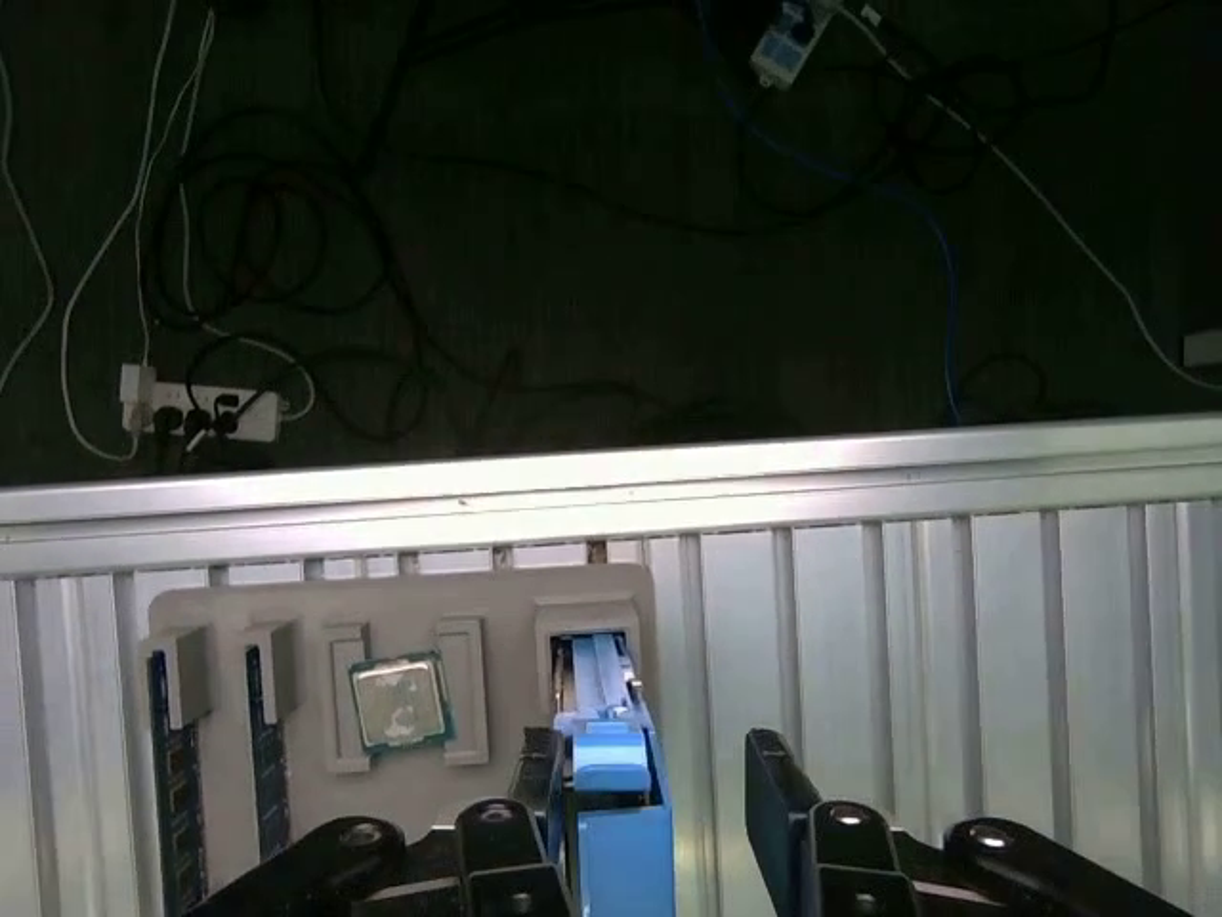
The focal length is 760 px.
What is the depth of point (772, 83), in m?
1.166
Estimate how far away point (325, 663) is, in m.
0.303
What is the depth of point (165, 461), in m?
1.140
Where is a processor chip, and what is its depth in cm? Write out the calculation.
Pixel: (401, 692)
Edges: (357, 709), (444, 694)
Size in pixels = sqrt((444 - 357)**2 + (709 - 694)**2) = 88 px
Actual size ~ 3.5 cm
Depth = focal length * actual size / size in pixels = 760 * 3.5 / 88 = 30.2 cm
